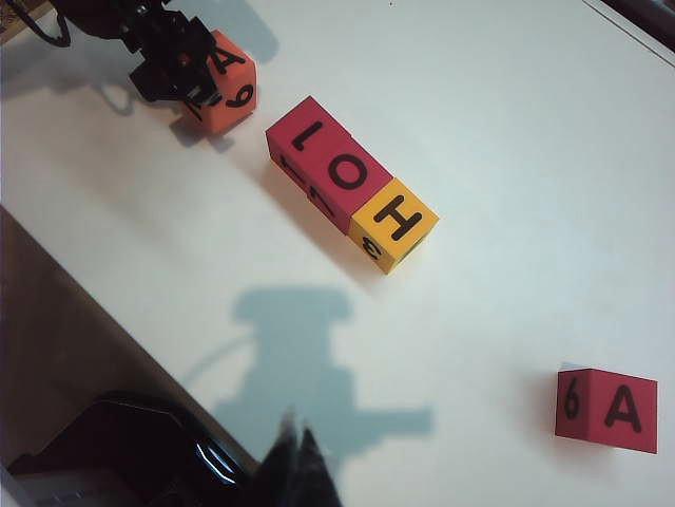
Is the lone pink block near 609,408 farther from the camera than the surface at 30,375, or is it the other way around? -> surface at 30,375
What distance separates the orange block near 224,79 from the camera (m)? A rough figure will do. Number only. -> 0.38
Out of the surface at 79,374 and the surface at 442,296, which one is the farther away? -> surface at 79,374
